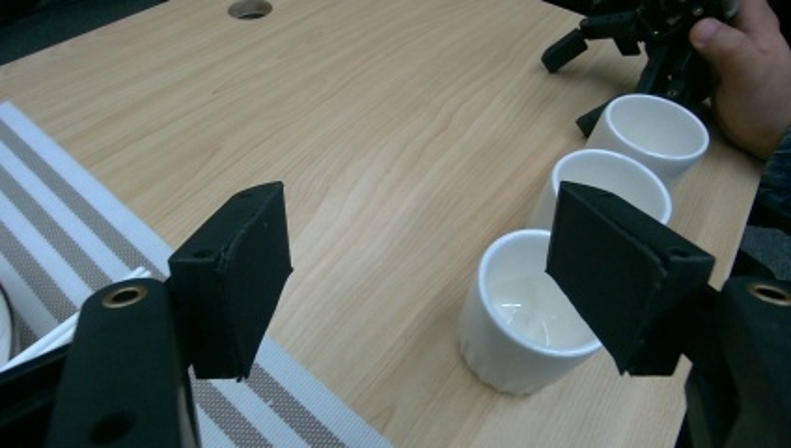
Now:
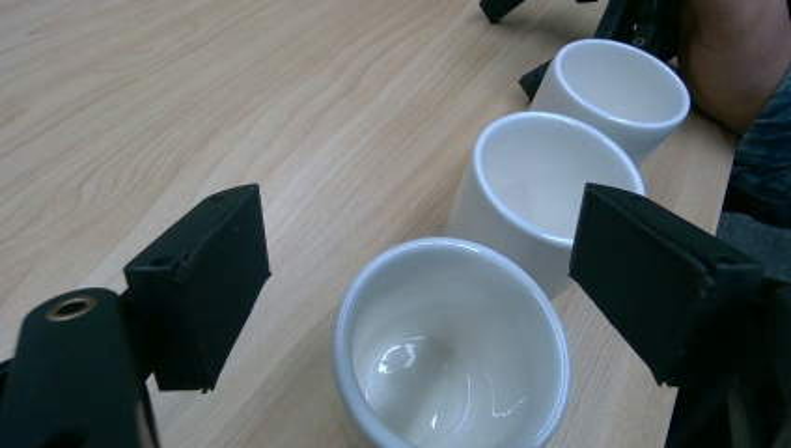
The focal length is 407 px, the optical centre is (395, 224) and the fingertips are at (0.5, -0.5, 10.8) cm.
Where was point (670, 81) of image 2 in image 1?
[694, 124]
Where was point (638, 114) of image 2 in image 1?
[669, 149]
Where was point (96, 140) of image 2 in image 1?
[270, 168]
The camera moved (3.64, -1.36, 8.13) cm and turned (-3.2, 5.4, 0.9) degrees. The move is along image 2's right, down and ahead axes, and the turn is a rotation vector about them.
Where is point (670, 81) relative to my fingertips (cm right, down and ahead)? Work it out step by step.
Same point in image 1: (694, 124)
Lens distortion: small
Corrected for the turn = (694, 124) rotated by (3.2, -5.4, -0.9) degrees = (641, 102)
Parallax in x = 641 - 670 = -29 px
Pixels from centre = 641 - 395 = 246 px
Depth = (focal length × move right - pixels from centre × move ahead) / parallax = (407 × 3.64 - 246 × 8.13) / (-29) = (1481.48 - 1999.98) / (-29) = -518.5 / (-29) = 17.9 cm
Right of the camera ≈ 12.3 cm
Down from the camera ≈ -6.4 cm
Offset = (right, down, depth) - fingertips = (12.3, -6.4, 17.9) - (0.5, -0.5, 10.8) = (11.8, -5.9, 7.1) cm
Would the fingertips close on that exact spot? no
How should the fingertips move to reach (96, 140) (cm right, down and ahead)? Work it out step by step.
Same point in image 1: (270, 168)
Lens distortion: small
Corrected for the turn = (270, 168) rotated by (3.2, -5.4, -0.9) degrees = (224, 145)
Parallax in x = 224 - 96 = 128 px
Pixels from centre = 224 - 395 = -171 px
Depth = (focal length × move right - pixels from centre × move ahead) / parallax = (407 × 3.64 - (-171) × 8.13) / 128 = (1481.48 - (-1390.23)) / 128 = 2871.71 / 128 = 22.4 cm
Right of the camera ≈ -16.7 cm
Down from the camera ≈ -4.7 cm
Offset = (right, down, depth) - fingertips = (-16.7, -4.7, 22.4) - (0.5, -0.5, 10.8) = (-17.2, -4.2, 11.6) cm
Would the fingertips close on that exact spot? no
